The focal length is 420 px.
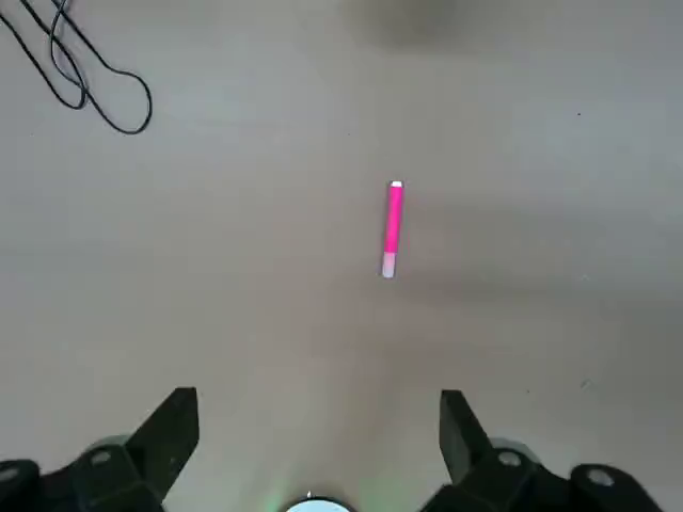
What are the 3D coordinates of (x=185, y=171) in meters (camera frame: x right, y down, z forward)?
(-0.216, -0.124, 0.563)

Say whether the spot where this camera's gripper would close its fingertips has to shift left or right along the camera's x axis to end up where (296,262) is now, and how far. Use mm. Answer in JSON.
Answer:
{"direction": "left", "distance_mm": 59}

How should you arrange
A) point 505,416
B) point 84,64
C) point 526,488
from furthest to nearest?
point 505,416
point 84,64
point 526,488

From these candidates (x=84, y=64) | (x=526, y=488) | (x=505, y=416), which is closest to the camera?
(x=526, y=488)

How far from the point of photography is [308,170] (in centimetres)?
55.8

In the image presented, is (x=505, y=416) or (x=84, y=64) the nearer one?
(x=84, y=64)

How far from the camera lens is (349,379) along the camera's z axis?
0.636 meters

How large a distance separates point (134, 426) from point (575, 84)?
0.818m

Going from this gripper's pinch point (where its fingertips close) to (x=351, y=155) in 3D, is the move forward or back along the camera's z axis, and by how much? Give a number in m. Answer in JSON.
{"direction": "forward", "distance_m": 0.396}

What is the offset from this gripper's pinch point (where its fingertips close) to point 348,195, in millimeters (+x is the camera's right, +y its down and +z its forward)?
(15, -141, 409)

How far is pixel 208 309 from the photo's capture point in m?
0.614

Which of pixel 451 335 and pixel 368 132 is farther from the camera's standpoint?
pixel 451 335

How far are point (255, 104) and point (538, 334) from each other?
0.516 meters

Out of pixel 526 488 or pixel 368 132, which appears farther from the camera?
pixel 368 132

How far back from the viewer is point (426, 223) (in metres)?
0.572

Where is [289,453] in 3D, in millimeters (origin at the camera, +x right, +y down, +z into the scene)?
(-88, 314, 675)

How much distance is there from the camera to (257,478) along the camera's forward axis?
0.689 metres

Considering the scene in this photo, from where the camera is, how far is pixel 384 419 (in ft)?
2.144

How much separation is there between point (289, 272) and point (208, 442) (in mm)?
324

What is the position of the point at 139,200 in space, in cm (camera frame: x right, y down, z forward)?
(-28.5, -8.7, 57.5)

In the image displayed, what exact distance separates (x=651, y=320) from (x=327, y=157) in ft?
1.726

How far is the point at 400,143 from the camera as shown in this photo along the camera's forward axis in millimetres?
546

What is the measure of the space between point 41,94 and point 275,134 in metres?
0.315

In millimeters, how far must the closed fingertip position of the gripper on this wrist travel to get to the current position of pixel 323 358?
483

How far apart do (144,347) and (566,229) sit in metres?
0.641

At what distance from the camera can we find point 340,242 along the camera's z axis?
22.92 inches

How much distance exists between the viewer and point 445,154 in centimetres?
54.8
